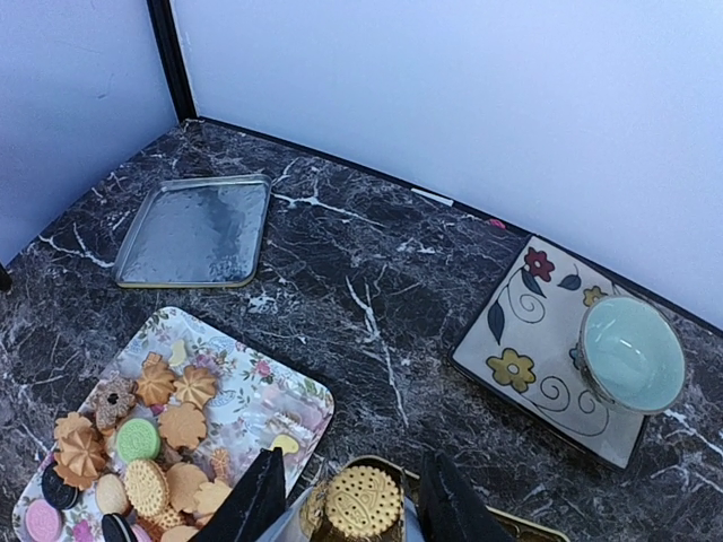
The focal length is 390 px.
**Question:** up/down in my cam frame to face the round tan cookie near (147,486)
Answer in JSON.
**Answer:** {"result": "down"}

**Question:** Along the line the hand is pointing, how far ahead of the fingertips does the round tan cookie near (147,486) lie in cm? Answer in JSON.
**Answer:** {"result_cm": 8.0}

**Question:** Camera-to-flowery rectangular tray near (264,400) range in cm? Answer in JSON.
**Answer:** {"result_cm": 31.1}

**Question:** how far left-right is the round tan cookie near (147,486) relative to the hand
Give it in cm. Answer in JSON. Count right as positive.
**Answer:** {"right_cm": -15.6}

